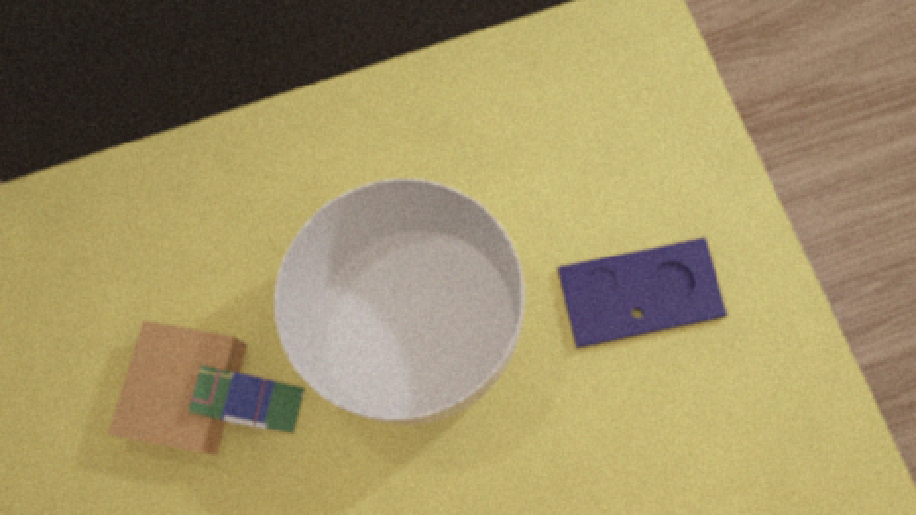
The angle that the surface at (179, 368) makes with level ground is 0 degrees.
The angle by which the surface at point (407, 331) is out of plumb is 90 degrees.
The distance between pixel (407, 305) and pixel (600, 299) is 21 cm.
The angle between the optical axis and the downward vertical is 19 degrees.
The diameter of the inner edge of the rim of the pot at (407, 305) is 23 cm.
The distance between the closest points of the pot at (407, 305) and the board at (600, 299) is 5 cm.
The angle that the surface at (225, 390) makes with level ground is 28 degrees.
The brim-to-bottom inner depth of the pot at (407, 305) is 12 cm.
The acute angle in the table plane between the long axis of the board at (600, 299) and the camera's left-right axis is 11 degrees.
